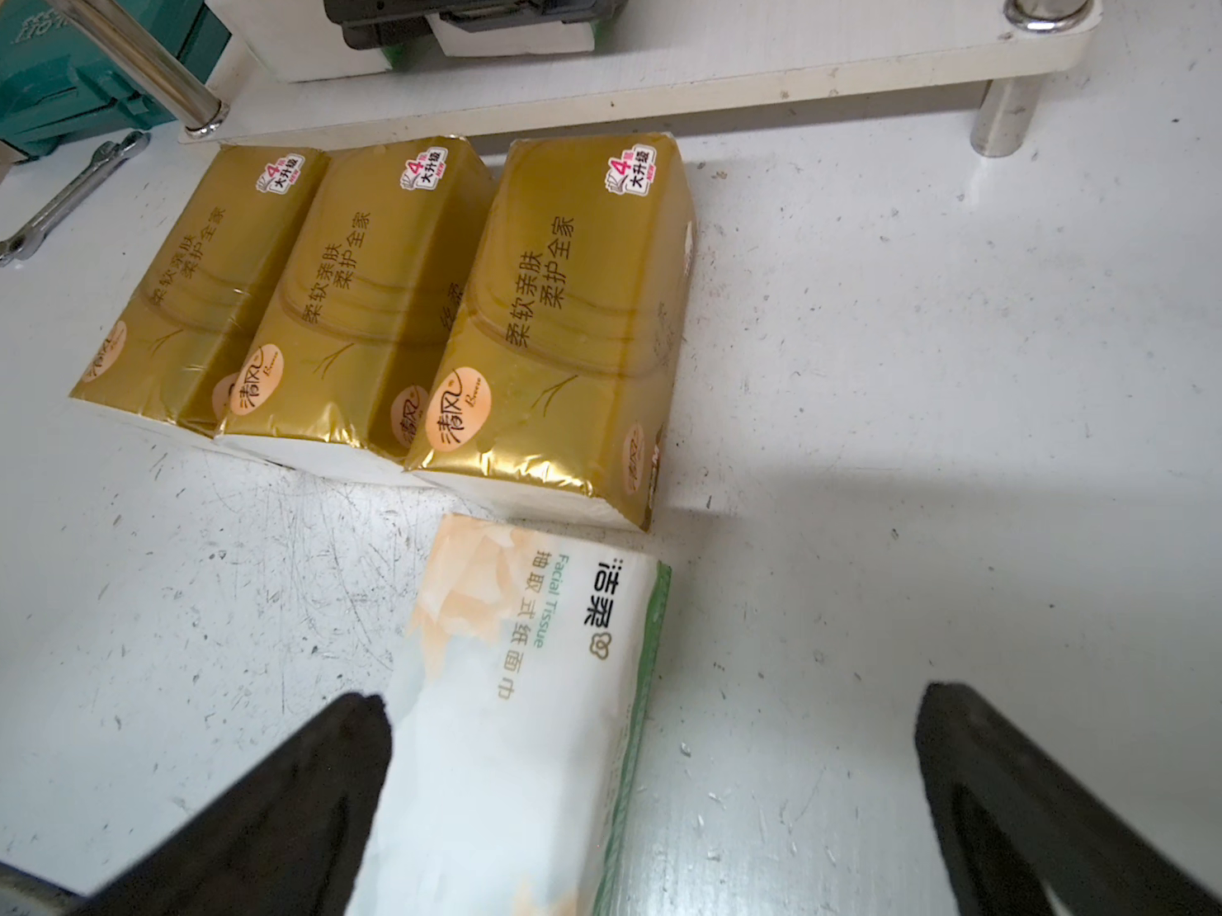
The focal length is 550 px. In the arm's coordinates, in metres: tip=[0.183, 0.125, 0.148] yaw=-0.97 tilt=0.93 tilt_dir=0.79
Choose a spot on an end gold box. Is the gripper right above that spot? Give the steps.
End gold box: pixel (542, 432)
Where the gripper would land: (730, 707)
Error right in the image ≈ -0.056 m
Error up in the image ≈ 0.086 m
Image right, in the arm's axes = (cos(yaw), sin(yaw)) = (cos(-0.97), sin(-0.97)) = (0.565, -0.825)
Image up, in the arm's axes = (-sin(yaw), cos(yaw)) = (0.825, 0.565)
Move = error right × image right + error up × image up = -0.056 × (0.565, -0.825) + 0.086 × (0.825, 0.565) = (0.039, 0.095) m
New position = tip + move = (0.183, 0.125) + (0.039, 0.095) = (0.222, 0.220) m
Length of the move = √(0.039² + 0.095²) = 0.103 m
Lined up (within 0.02 m)? 0.103 ≥ 0.02, so no
